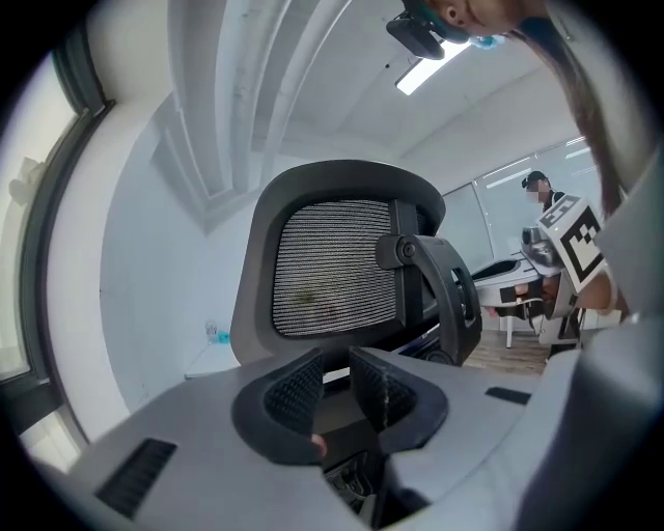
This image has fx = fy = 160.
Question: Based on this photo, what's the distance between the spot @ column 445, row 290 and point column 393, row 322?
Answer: 0.055 meters

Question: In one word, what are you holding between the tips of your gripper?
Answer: Nothing

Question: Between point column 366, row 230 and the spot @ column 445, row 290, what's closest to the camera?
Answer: The spot @ column 445, row 290

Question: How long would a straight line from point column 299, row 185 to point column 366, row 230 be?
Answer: 0.073 meters

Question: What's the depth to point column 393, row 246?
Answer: 0.131 meters

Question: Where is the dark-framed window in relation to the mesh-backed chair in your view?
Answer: left of the chair

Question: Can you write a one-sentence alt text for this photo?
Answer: A fisheye view of a black mesh-backed office chair in a bright white room, with people off to the right.

